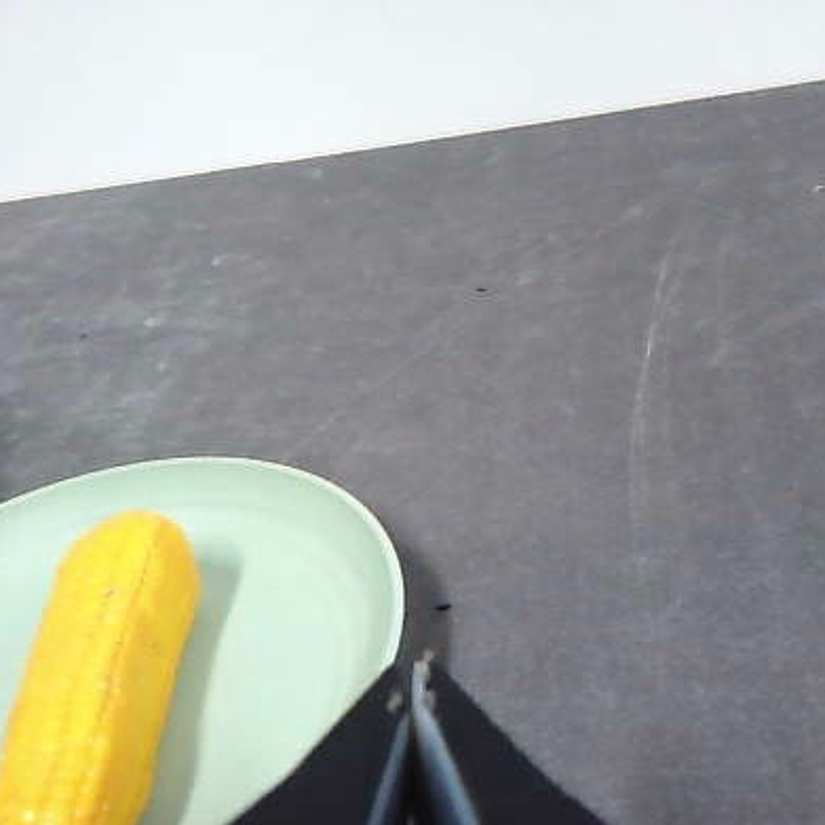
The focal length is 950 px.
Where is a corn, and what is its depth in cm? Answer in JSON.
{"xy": [89, 712], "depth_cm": 24.5}
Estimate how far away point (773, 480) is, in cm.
33.5
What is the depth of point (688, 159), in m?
0.611
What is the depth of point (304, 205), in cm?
66.5
